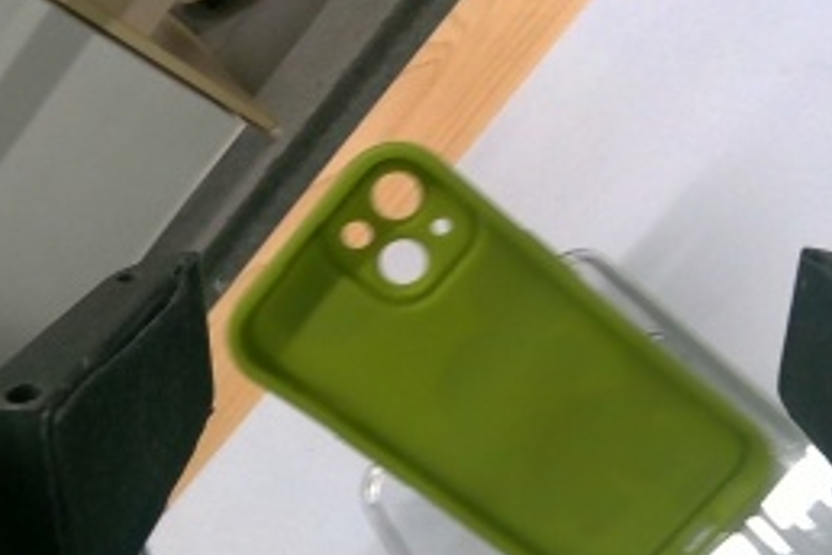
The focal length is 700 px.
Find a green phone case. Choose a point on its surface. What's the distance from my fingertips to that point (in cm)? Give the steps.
Where the fingertips would meet: pixel (480, 290), depth ≈ 11.4 cm
Green phone case: pixel (495, 404), depth ≈ 19.9 cm
Ahead = object depth − fingertip depth = 19.9 − 11.4 = 8.5 cm
Right of the fingertips ≈ 1.1 cm
Down from the fingertips ≈ 3.8 cm
Total distance = √(ahead² + right² + down²) = √(8.5² + 1.1² + 3.8²) = 9.4 cm
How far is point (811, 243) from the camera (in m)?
0.23
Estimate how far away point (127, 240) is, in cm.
141.4
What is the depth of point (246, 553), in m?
0.32
